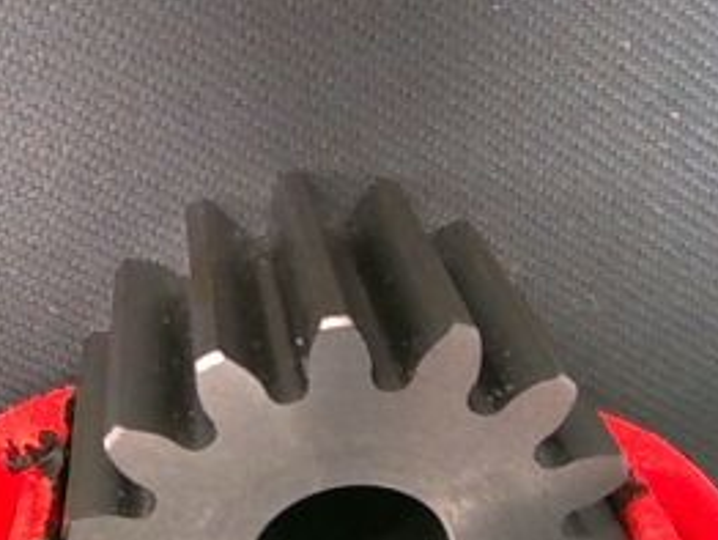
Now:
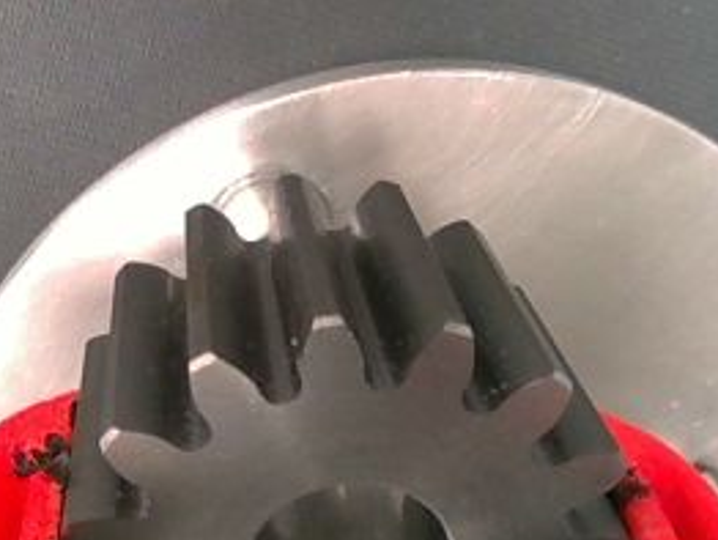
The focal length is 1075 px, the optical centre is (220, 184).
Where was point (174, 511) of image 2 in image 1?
moved
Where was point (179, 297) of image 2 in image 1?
on the gripper
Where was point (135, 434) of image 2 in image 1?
moved
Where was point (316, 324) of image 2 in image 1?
moved
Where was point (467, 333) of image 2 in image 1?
on the gripper
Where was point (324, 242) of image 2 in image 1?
on the gripper
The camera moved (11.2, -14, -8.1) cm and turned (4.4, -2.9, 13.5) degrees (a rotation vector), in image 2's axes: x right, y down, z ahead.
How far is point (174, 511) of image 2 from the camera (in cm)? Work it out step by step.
In image 1: it moved, so can't triangulate
Depth by eye: about 7.7 cm
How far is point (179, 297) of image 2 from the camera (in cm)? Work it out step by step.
In image 1: it moves with the camera, so can't triangulate
Depth by eye: about 9.2 cm
